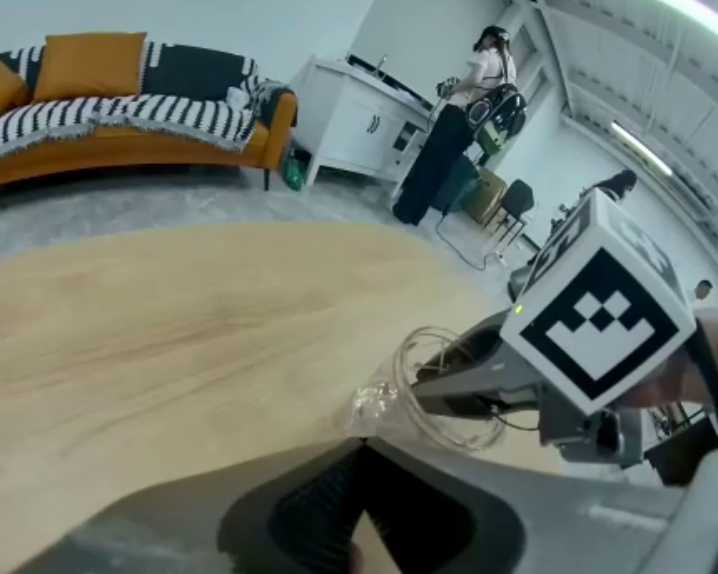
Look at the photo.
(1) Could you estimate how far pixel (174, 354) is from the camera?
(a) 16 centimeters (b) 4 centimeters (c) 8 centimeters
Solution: (a) 16 centimeters
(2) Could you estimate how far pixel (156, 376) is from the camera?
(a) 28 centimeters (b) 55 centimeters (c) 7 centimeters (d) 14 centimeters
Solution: (d) 14 centimeters
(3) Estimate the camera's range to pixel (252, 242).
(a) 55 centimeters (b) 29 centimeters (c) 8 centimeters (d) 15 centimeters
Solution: (b) 29 centimeters
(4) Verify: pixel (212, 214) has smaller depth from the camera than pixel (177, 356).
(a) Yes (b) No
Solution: (b) No
